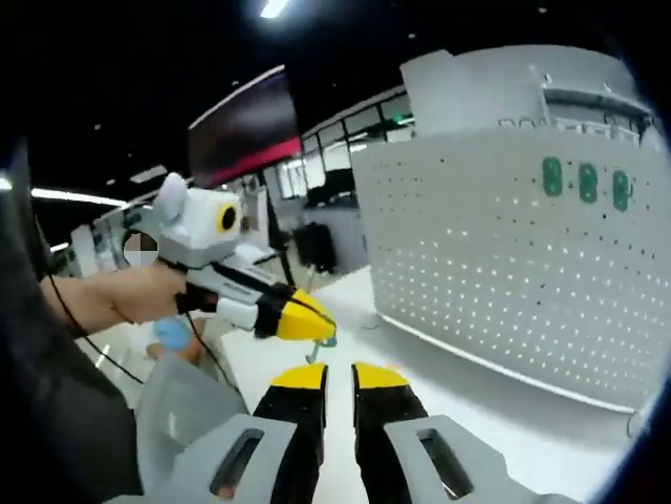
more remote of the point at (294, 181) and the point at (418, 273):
point at (294, 181)
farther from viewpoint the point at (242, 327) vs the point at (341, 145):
point at (341, 145)
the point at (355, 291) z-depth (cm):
65.2
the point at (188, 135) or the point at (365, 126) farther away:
point at (365, 126)
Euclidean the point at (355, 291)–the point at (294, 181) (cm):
540.5
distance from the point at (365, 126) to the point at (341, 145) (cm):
80.1
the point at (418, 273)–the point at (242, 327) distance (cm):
30.7
